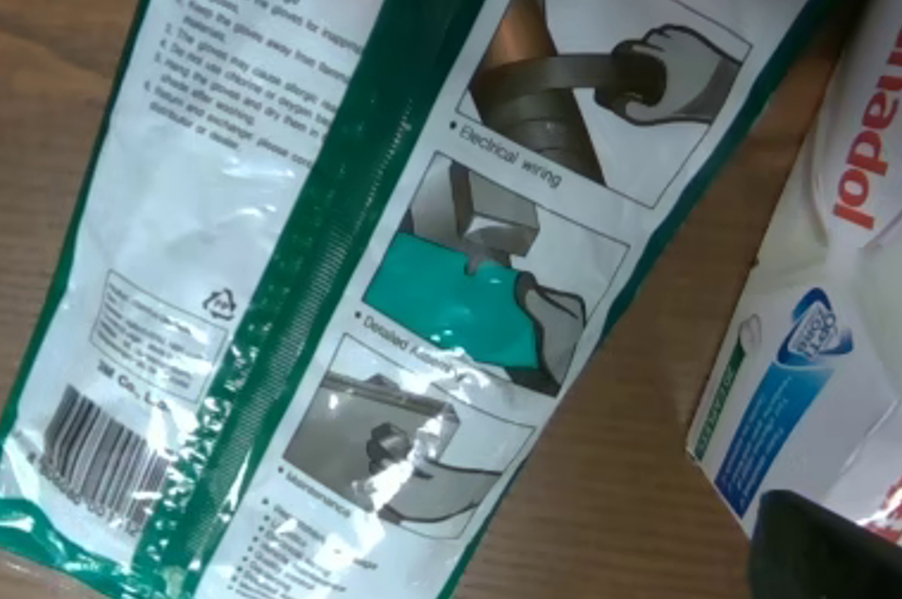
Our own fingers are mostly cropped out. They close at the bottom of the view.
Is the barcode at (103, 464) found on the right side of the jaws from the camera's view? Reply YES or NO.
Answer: NO.
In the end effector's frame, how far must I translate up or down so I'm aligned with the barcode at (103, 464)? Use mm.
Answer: Down by 59 mm.
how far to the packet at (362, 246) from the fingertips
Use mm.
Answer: 94 mm.
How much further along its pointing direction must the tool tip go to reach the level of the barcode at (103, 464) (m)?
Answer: 0.099 m.
